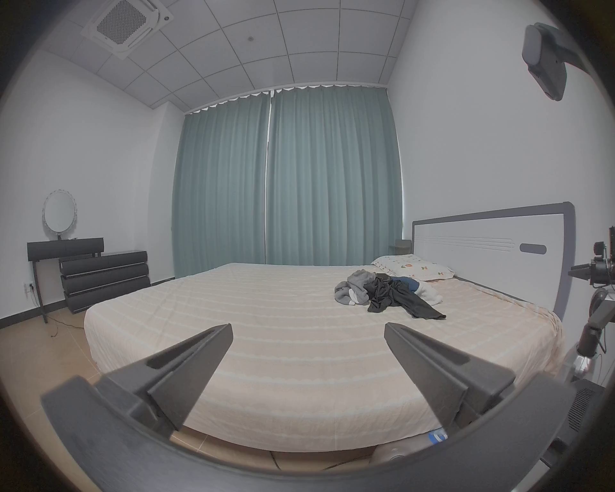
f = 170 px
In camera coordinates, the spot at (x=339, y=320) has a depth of 57 centimeters.
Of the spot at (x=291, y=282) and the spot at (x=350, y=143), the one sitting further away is the spot at (x=350, y=143).
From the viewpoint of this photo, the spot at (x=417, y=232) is 146 centimeters away.
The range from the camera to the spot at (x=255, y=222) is 204 centimeters.
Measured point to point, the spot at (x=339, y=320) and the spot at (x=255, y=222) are 175 centimeters apart.
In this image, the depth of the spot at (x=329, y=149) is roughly 188 centimeters.
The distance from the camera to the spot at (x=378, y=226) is 191 centimeters.
